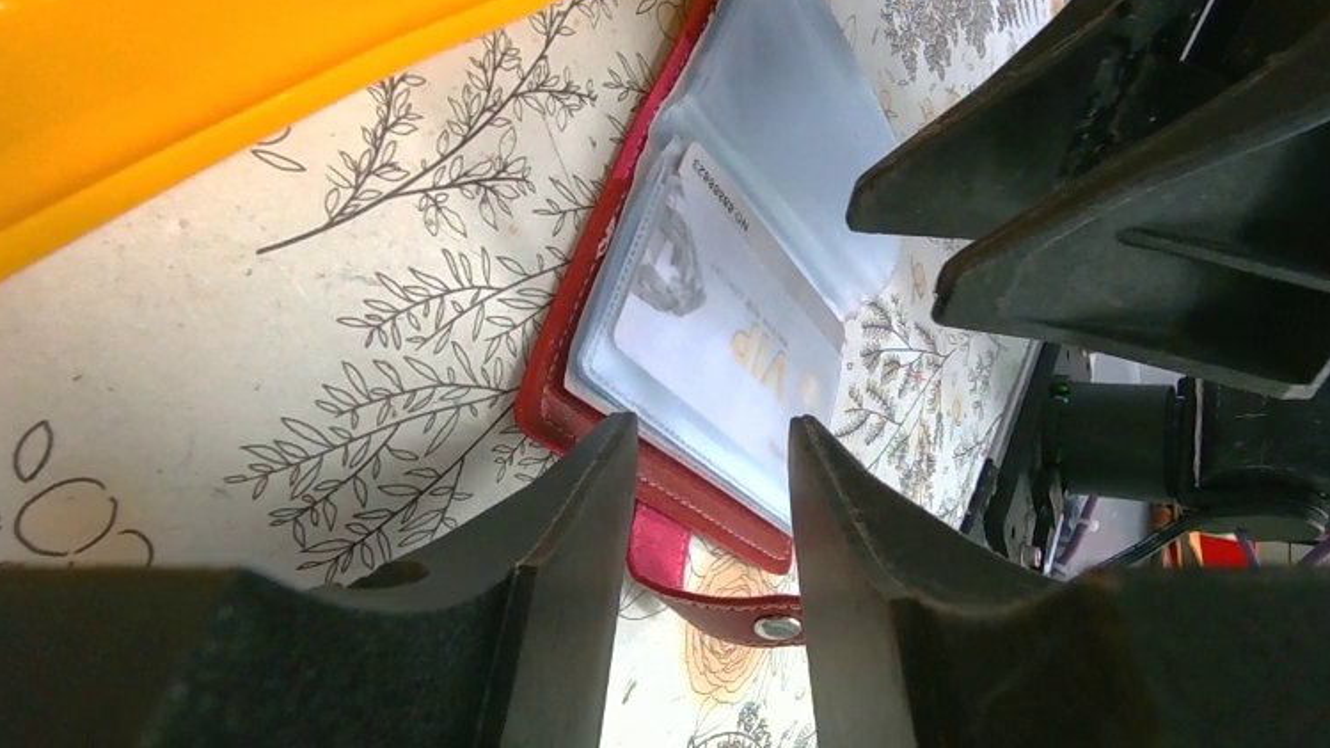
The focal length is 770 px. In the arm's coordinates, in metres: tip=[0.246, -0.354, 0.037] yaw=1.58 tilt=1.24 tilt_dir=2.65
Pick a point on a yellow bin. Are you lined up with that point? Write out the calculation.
Yellow bin: pixel (185, 18)
Where the gripper would land if lowered straight down: (609, 423)
Error right in the image ~ -0.097 m
Error up in the image ~ 0.038 m
Image right, in the arm's axes = (cos(yaw), sin(yaw)) = (cos(1.58), sin(1.58)) = (-0.009, 1.000)
Image up, in the arm's axes = (-sin(yaw), cos(yaw)) = (-1.000, -0.009)
Move = error right * image right + error up * image up = -0.097 * (-0.009, 1.000) + 0.038 * (-1.000, -0.009) = (-0.037, -0.097) m
New position = tip + move = (0.246, -0.354) + (-0.037, -0.097) = (0.209, -0.451) m
Length of the move = sqrt((-0.037)**2 + (-0.097)**2) = 0.104 m
Lined up (within 0.02 m)? 0.104 >= 0.02, so no
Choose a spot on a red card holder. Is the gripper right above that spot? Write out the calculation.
Red card holder: pixel (686, 507)
Where the gripper would land if lowered straight down: (609, 423)
Error right in the image ~ 0.018 m
Error up in the image ~ -0.018 m
Image right, in the arm's axes = (cos(yaw), sin(yaw)) = (cos(1.58), sin(1.58)) = (-0.009, 1.000)
Image up, in the arm's axes = (-sin(yaw), cos(yaw)) = (-1.000, -0.009)
Move = error right * image right + error up * image up = 0.018 * (-0.009, 1.000) + (-0.018) * (-1.000, -0.009) = (0.018, 0.018) m
New position = tip + move = (0.246, -0.354) + (0.018, 0.018) = (0.264, -0.336) m
Length of the move = sqrt(0.018**2 + 0.018**2) = 0.025 m
Lined up (within 0.02 m)? 0.025 >= 0.02, so no
